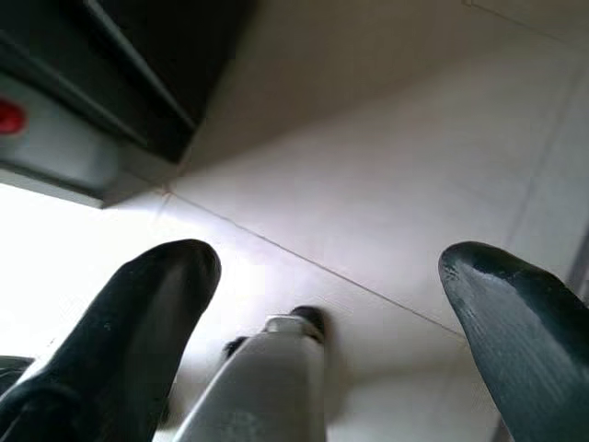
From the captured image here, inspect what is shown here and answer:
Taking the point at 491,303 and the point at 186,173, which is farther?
the point at 186,173

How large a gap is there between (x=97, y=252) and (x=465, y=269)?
738 mm

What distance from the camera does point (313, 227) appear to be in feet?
2.231

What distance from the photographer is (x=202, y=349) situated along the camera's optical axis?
661 mm

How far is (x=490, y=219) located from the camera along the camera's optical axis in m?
0.665

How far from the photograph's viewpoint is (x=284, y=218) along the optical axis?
2.252ft

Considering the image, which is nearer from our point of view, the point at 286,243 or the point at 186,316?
the point at 186,316

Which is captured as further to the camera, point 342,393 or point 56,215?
point 56,215

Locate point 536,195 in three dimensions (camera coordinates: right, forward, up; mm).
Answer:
(435, 670, 40)

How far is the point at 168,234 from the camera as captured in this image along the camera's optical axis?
693 millimetres

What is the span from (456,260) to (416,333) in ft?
1.990

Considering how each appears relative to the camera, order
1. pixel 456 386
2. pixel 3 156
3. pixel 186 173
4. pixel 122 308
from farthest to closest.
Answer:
pixel 186 173
pixel 456 386
pixel 3 156
pixel 122 308

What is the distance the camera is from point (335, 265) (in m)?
0.667

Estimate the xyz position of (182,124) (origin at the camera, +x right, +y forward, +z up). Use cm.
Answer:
(-19.8, 65.0, 16.3)

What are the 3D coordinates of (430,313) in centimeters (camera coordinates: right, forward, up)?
(23.3, 64.4, -16.6)

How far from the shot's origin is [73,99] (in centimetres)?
47.0

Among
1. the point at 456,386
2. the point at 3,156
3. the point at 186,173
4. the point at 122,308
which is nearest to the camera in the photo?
the point at 122,308

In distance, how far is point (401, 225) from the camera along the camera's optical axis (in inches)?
26.47

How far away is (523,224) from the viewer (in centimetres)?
66.0

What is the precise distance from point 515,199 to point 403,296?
27.2 centimetres

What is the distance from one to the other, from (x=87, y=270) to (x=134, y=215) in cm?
13.5

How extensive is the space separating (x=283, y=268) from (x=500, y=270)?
1.981 ft

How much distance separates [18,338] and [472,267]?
84.5 cm
